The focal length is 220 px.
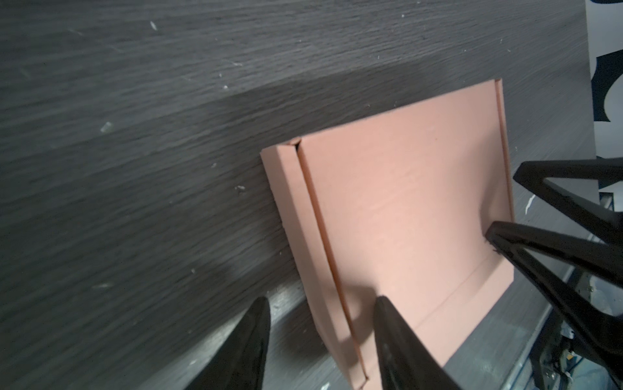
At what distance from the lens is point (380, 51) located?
146 mm

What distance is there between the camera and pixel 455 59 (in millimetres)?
185

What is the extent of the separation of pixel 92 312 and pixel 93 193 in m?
0.04

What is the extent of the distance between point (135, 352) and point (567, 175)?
24.6 cm

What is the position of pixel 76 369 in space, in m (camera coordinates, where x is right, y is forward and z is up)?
(-0.091, 0.081, -0.064)

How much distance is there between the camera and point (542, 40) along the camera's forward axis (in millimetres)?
270

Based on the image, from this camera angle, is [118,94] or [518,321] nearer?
[118,94]

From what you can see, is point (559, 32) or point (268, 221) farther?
point (559, 32)

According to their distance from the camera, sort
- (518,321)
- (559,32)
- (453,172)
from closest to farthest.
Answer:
(453,172), (518,321), (559,32)

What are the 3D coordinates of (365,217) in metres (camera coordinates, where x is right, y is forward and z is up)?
(0.019, 0.091, -0.012)

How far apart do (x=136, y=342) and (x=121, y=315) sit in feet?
0.04

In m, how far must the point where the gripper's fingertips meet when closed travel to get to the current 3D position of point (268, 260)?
0.04

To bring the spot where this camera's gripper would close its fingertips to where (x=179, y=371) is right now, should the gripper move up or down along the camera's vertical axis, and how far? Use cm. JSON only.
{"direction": "down", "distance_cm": 2.6}

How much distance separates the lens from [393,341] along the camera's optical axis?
72 millimetres

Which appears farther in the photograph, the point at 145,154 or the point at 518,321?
the point at 518,321

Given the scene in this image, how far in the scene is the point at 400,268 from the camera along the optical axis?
0.10 metres

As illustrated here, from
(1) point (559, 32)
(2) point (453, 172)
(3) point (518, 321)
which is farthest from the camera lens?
(1) point (559, 32)

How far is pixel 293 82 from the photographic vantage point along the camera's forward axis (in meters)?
0.12

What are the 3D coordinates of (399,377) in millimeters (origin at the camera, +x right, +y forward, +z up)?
(25, 68, -56)

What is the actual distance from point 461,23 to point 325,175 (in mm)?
205

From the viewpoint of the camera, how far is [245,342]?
6.9 centimetres

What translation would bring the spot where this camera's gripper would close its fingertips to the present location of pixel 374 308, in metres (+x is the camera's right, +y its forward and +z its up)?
(0.025, 0.002, 0.001)

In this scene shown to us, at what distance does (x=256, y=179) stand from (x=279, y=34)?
72mm

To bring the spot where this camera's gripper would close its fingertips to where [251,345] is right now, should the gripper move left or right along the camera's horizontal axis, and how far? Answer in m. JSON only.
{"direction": "left", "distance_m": 0.023}

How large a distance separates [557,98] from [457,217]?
332mm

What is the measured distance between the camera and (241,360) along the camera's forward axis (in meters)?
0.07

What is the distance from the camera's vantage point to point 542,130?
10.95 inches
